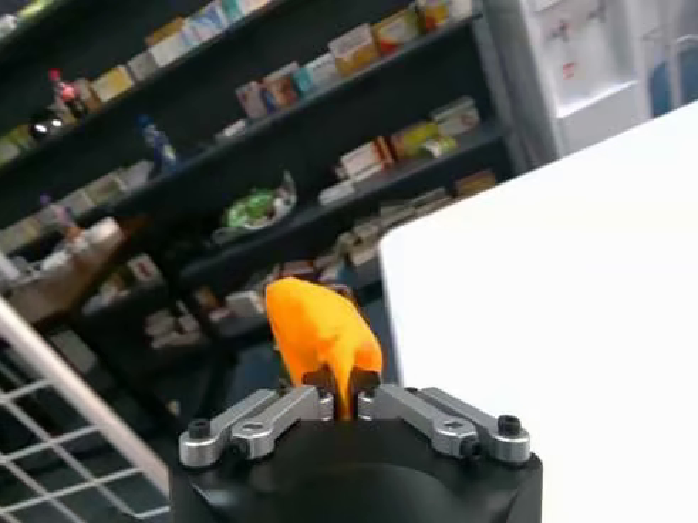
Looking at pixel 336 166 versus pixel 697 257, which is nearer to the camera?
pixel 697 257

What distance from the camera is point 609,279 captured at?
429mm

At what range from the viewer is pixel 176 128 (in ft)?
5.941

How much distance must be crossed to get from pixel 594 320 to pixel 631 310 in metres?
0.028

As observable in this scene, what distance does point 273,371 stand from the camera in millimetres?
1874

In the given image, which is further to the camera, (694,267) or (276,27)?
(276,27)

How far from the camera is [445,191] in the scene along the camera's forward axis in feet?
6.263

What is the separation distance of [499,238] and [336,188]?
1.282 meters

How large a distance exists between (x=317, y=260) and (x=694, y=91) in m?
1.454

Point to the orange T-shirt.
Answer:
(320, 334)

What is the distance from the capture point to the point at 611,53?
4.762 feet

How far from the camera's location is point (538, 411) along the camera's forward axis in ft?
1.167

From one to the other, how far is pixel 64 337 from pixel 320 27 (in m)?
1.789

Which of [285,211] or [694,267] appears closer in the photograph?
[694,267]

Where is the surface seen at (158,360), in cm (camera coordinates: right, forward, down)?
(-88.7, 210.7, 45.8)

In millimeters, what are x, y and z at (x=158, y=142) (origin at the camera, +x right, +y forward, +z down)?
(-692, 1654, -430)

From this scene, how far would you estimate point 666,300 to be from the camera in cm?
38.7

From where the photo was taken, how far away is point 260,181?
1912 mm
